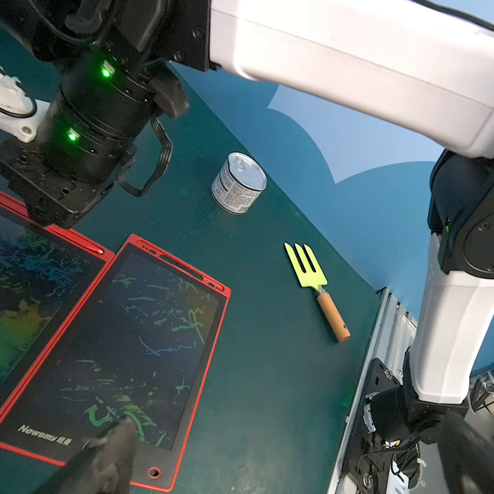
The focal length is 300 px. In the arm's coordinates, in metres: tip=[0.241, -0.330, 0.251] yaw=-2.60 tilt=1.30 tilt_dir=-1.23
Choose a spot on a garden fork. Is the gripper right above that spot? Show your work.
Garden fork: at (309, 270)
Going straight down, the gripper lands: below the picture
Offset right in the picture: about 0.211 m
Offset up in the picture: about 0.313 m
Picture right, in the arm's axes = (cos(yaw), sin(yaw)) = (cos(-2.60), sin(-2.60)) = (-0.857, -0.516)
Picture up, in the arm's axes = (-sin(yaw), cos(yaw)) = (0.516, -0.857)
Move = offset right * picture right + offset up * picture up = 0.211 * (-0.857, -0.516) + 0.313 * (0.516, -0.857) = (-0.019, -0.377) m
Goal = tip + move = (0.241, -0.330) + (-0.019, -0.377) = (0.222, -0.707) m
Distance to move = sqrt((-0.019)^2 + (-0.377)^2) = 0.377 m
Lined up (within 0.02 m)? 0.377 >= 0.02, so no
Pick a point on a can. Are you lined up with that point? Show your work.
Can: at (239, 183)
Going straight down, the gripper lands: below the picture
Offset right in the picture: about 0.035 m
Offset up in the picture: about 0.351 m
Picture right, in the arm's axes = (cos(yaw), sin(yaw)) = (cos(-2.60), sin(-2.60)) = (-0.857, -0.516)
Picture up, in the arm's axes = (-sin(yaw), cos(yaw)) = (0.516, -0.857)
Move = offset right * picture right + offset up * picture up = 0.035 * (-0.857, -0.516) + 0.351 * (0.516, -0.857) = (0.151, -0.319) m
Goal = tip + move = (0.241, -0.330) + (0.151, -0.319) = (0.392, -0.649) m
Distance to move = sqrt(0.151^2 + (-0.319)^2) = 0.353 m
Lined up (within 0.02 m)? 0.353 >= 0.02, so no
